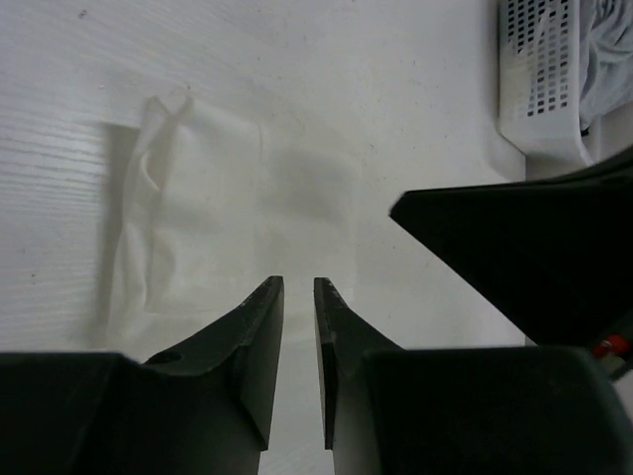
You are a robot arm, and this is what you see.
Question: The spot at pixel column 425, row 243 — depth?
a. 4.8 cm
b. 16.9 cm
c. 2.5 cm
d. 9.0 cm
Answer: b

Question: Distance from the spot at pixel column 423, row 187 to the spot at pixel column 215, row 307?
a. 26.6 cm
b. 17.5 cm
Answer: a

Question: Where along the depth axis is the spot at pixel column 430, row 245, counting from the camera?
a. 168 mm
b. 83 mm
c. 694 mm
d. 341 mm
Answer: a

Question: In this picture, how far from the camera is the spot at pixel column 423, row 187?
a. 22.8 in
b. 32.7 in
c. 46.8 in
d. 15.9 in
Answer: d

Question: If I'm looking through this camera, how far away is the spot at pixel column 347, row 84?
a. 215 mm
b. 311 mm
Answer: b

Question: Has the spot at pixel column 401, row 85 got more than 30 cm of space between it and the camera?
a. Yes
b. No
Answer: a

